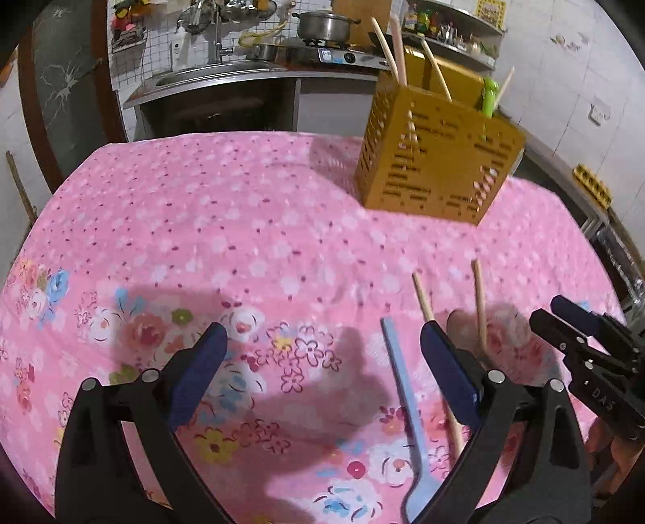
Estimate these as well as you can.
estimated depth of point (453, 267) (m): 0.21
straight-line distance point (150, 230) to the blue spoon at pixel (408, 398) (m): 0.25
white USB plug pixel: No white USB plug in this image
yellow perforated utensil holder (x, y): (437, 161)
